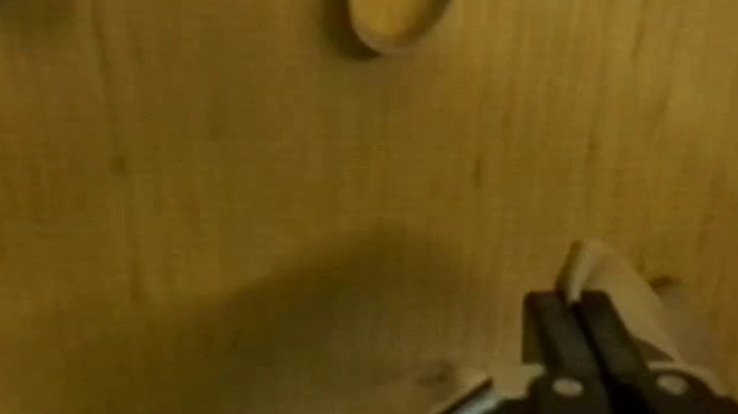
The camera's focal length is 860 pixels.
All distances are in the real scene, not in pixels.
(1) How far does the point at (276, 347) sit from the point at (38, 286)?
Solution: ~7.0 cm
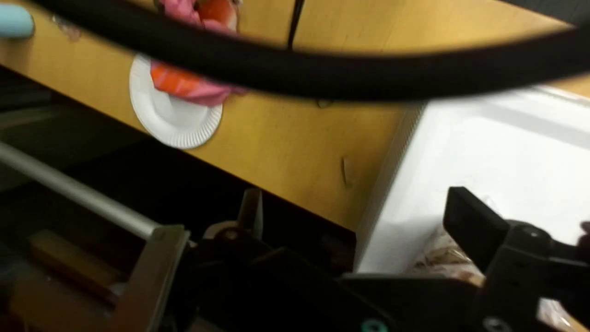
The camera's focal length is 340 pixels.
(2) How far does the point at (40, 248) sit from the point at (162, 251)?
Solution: ~103.2 cm
